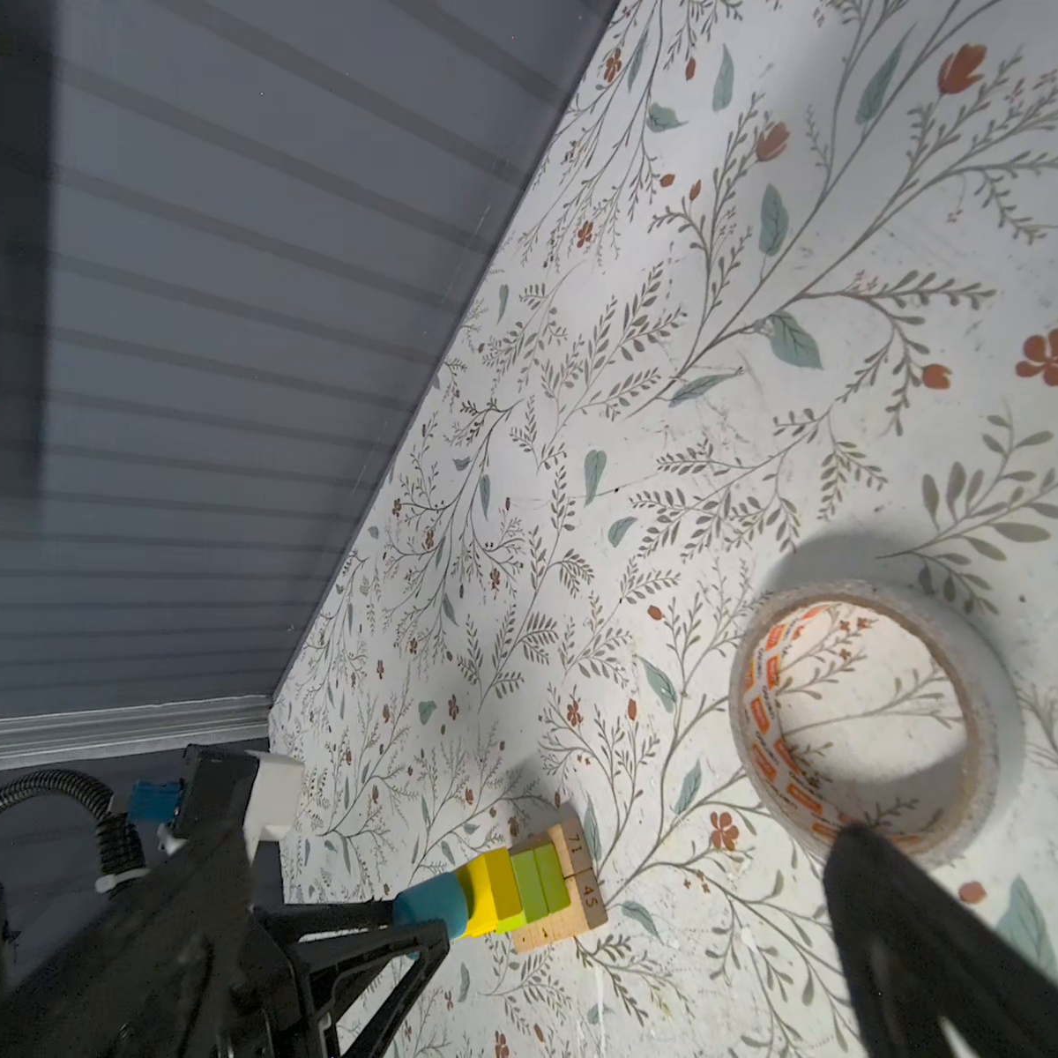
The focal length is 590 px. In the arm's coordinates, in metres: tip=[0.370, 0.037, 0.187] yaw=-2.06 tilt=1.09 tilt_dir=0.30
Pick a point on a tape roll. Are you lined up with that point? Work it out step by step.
Tape roll: at (871, 692)
Spot straight below the gripper: (953, 744)
Offset right in the image ≈ -0.025 m
Offset up in the image ≈ 0.014 m
Image right, in the arm's axes = (cos(yaw), sin(yaw)) = (cos(-2.06), sin(-2.06)) = (-0.470, -0.883)
Image up, in the arm's axes = (-sin(yaw), cos(yaw)) = (0.883, -0.470)
Move = offset right · image right + offset up · image up = -0.025 · (-0.470, -0.883) + 0.014 · (0.883, -0.470) = (0.024, 0.015) m
Target = tip + move = (0.370, 0.037) + (0.024, 0.015) = (0.394, 0.052) m
Length of the move = √(0.024² + 0.015²) = 0.028 m
Lined up (within 0.02 m)? 0.028 ≥ 0.02, so no
